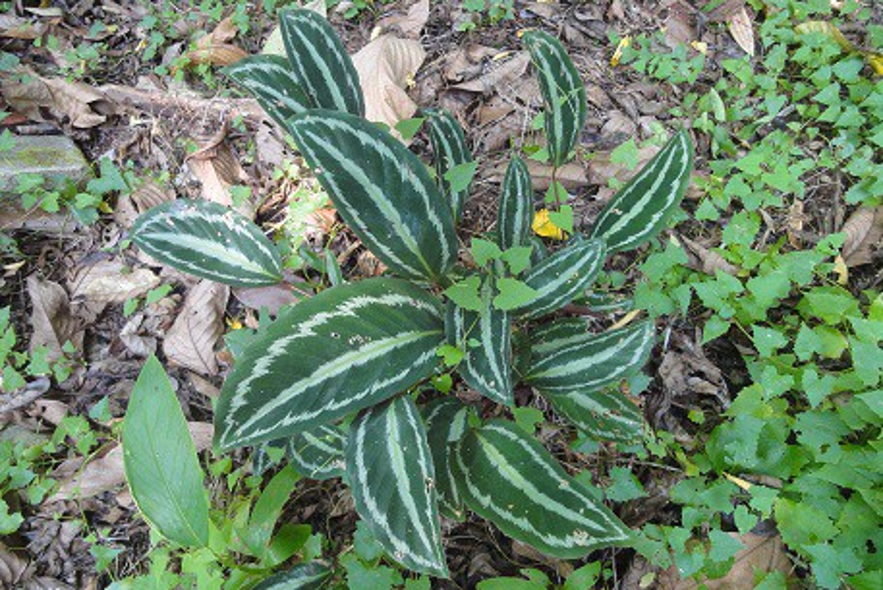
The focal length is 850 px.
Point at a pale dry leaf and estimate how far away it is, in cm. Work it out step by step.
Position in the image: (389, 78)
Edge pixels: (385, 122), (393, 35)
Size in the image = sqrt((393 - 385)^2 + (122 - 35)^2) = 87 px
Actual size: about 9.4 cm
Distance = focal length * actual size / size in the image = 850 * 9.4 / 87 = 91.8 cm
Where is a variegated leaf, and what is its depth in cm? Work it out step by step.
Position in the image: (329, 360)
Edge pixels: (215, 422), (437, 302)
Size in the image = sqrt((437 - 215)^2 + (422 - 302)^2) = 252 px
Actual size: about 16.9 cm
Distance = focal length * actual size / size in the image = 850 * 16.9 / 252 = 57.0 cm
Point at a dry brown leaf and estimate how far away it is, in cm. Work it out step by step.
Position in the image: (742, 565)
Edge pixels: (663, 587), (783, 550)
Size in the image = sqrt((783 - 663)^2 + (587 - 550)^2) = 126 px
Actual size: about 10.0 cm
Distance = focal length * actual size / size in the image = 850 * 10.0 / 126 = 67.5 cm
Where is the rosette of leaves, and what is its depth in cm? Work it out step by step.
Position in the image: (427, 316)
Edge pixels: (284, 14), (555, 556)
Size in the image = sqrt((555 - 284)^2 + (556 - 14)^2) = 606 px
Actual size: about 43.6 cm
Distance = focal length * actual size / size in the image = 850 * 43.6 / 606 = 61.2 cm
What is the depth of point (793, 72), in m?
0.933
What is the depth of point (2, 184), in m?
0.934
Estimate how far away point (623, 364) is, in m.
0.633
